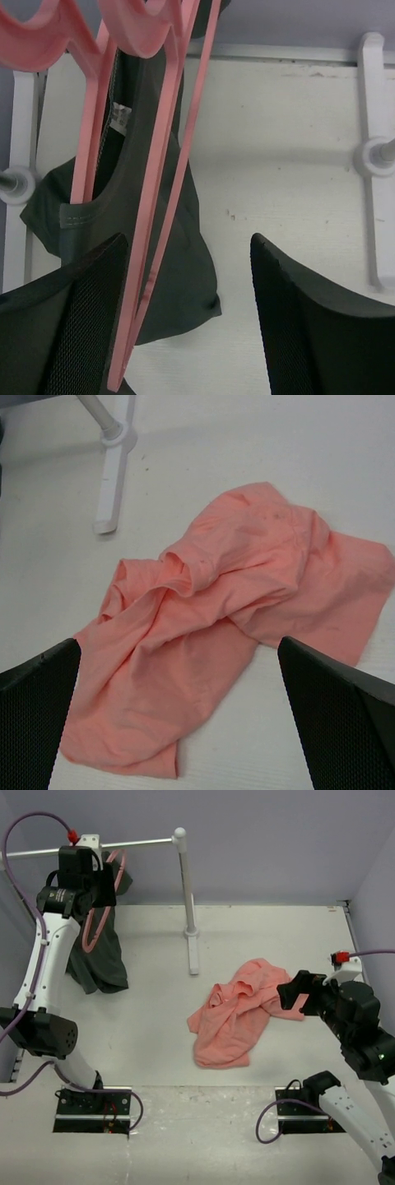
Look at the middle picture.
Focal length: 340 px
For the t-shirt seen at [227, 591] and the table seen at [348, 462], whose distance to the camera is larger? the table
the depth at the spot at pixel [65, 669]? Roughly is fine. 128 mm
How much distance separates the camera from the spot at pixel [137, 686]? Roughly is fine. 365 mm
